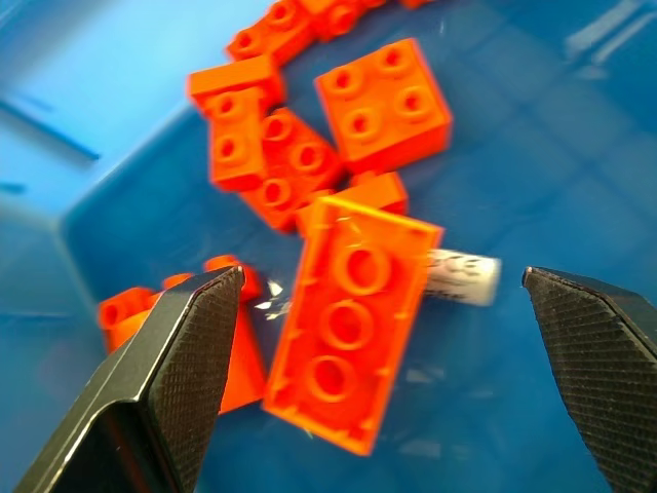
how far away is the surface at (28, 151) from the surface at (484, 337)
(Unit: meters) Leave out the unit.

0.189

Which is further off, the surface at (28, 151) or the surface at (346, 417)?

surface at (28, 151)

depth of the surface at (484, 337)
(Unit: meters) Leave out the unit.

0.118

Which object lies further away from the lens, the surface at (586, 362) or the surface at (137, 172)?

surface at (137, 172)

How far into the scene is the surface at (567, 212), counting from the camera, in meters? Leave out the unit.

0.122

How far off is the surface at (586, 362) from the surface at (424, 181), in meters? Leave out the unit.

0.075

